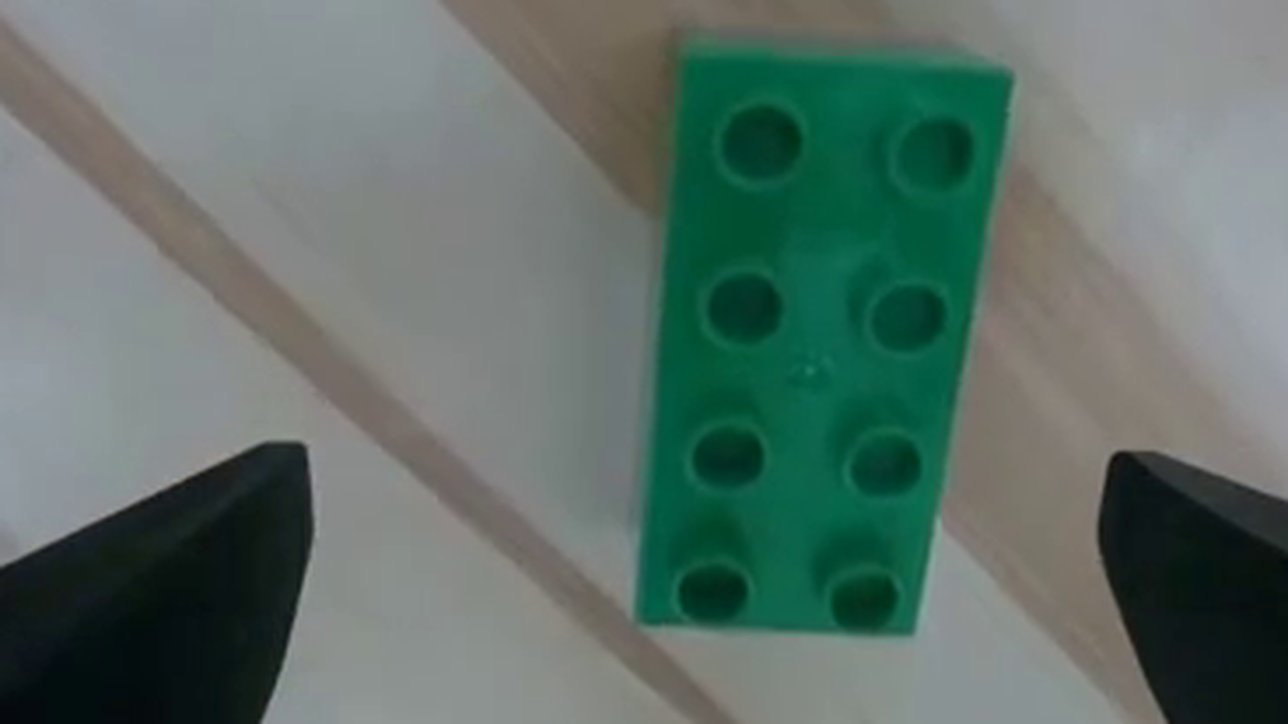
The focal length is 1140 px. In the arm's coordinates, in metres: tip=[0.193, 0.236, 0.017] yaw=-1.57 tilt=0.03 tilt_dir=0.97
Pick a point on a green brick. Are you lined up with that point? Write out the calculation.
Green brick: at (820, 337)
Spot straight below the gripper: (714, 455)
Error right in the image ~ 0.010 m
Error up in the image ~ 0.012 m
Image right, in the arm's axes = (cos(yaw), sin(yaw)) = (cos(-1.57), sin(-1.57)) = (0.001, -1.000)
Image up, in the arm's axes = (-sin(yaw), cos(yaw)) = (1.000, 0.001)
Move = error right * image right + error up * image up = 0.010 * (0.001, -1.000) + 0.012 * (1.000, 0.001) = (0.012, -0.010) m
Target = tip + move = (0.193, 0.236) + (0.012, -0.010) = (0.205, 0.226) m
Distance to move = sqrt(0.012**2 + (-0.010)**2) = 0.016 m
Lined up (within 0.02 m)? 0.016 < 0.02, so yes
